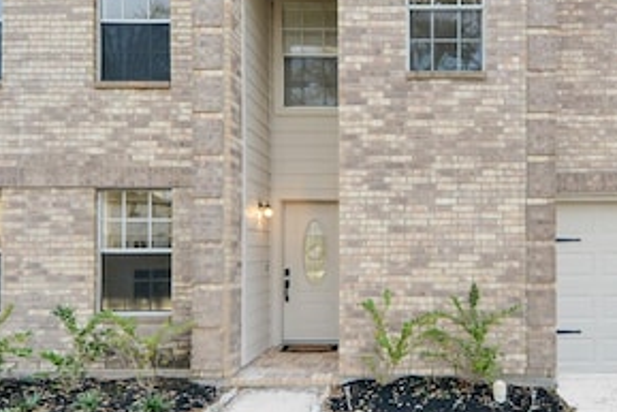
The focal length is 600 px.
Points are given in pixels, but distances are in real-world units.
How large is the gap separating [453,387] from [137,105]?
5.15 meters

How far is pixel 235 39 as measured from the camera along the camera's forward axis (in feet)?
24.6

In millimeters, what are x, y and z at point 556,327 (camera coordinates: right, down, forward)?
(3027, 1484, 6951)

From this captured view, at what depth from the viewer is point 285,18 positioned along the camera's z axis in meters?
9.07

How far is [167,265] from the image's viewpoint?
26.3 feet

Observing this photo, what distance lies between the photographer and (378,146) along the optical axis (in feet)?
22.7

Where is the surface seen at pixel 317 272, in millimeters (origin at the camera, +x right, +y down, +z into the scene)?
(192, 1005, 9322)

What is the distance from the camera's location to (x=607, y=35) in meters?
7.15

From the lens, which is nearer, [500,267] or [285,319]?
[500,267]

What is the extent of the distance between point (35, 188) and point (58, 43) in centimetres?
184

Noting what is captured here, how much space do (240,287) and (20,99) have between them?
3.61 m

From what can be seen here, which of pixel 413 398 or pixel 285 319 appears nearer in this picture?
pixel 413 398

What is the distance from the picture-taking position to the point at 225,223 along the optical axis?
7.30 metres

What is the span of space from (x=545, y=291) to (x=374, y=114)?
2844 millimetres

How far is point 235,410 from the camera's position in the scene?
6462 mm

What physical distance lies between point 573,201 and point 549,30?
87.4 inches

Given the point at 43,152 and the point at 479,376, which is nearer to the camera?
the point at 479,376

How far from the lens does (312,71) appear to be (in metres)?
9.12

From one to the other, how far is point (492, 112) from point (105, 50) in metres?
4.94

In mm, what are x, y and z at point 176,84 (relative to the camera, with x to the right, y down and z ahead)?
(-1591, -1537, 7855)

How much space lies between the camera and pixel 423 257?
6.83m
